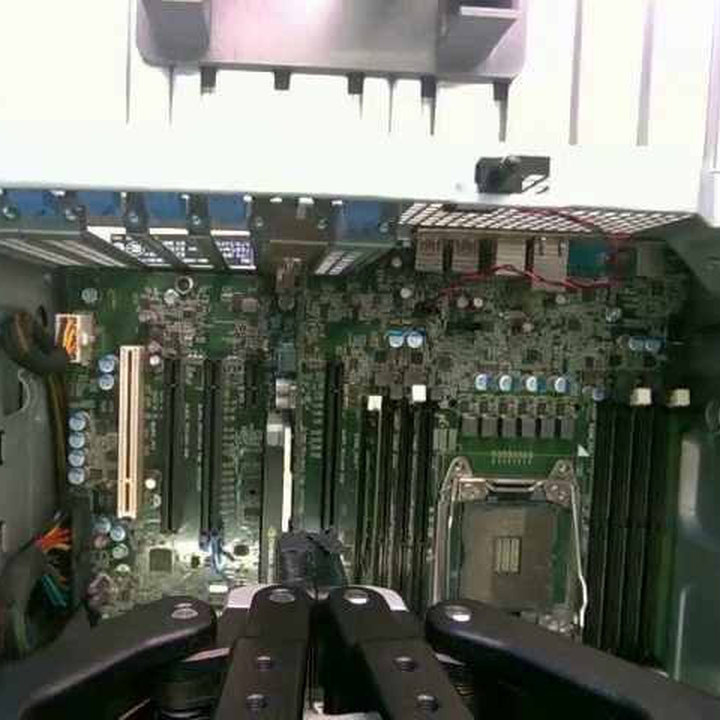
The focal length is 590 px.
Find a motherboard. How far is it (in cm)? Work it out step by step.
Location: (399, 405)
Edge pixels: (70, 420), (595, 437)
Size in the image = sqrt((595 - 70)^2 + (437 - 420)^2) = 525 px
Real size ≈ 27.1 cm
Depth = focal length * real size / size in the image = 590 * 27.1 / 525 = 30.5 cm
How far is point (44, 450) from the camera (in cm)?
28.9
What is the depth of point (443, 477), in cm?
30.7
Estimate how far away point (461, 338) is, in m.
0.304
